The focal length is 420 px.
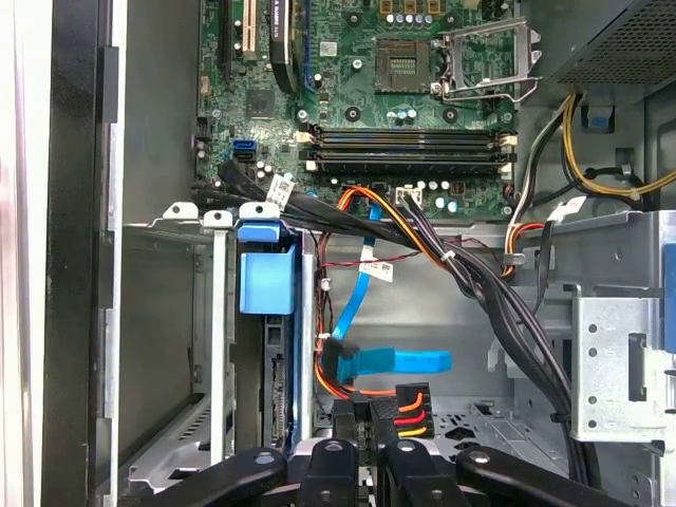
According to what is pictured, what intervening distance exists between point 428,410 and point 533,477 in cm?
9.0

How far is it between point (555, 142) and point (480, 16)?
0.114 meters

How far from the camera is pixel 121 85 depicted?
0.172m

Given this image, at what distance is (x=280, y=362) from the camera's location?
185 millimetres

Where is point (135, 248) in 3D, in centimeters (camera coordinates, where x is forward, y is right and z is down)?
(23.4, -11.2, -0.5)

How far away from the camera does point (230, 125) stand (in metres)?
0.324

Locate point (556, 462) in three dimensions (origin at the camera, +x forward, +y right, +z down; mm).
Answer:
(245, 131, 121)

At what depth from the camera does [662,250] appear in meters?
0.175

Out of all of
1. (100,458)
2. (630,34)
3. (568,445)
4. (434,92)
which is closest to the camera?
(100,458)

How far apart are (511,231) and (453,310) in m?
0.076

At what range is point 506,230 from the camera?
0.328m

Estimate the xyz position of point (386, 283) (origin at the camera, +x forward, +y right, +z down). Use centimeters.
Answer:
(33.8, 4.1, 2.1)

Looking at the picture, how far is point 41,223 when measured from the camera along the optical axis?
34.4 cm

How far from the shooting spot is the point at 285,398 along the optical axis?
187 millimetres

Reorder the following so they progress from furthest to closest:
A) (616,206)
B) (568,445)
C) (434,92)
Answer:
(434,92)
(616,206)
(568,445)

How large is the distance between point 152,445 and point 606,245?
256 millimetres

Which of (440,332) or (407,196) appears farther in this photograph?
(440,332)

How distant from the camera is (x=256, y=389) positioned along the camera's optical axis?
0.185m

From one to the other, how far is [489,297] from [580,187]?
120 millimetres

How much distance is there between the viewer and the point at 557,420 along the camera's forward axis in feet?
0.680

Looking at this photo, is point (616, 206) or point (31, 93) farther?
point (31, 93)

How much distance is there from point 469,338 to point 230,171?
8.76 inches
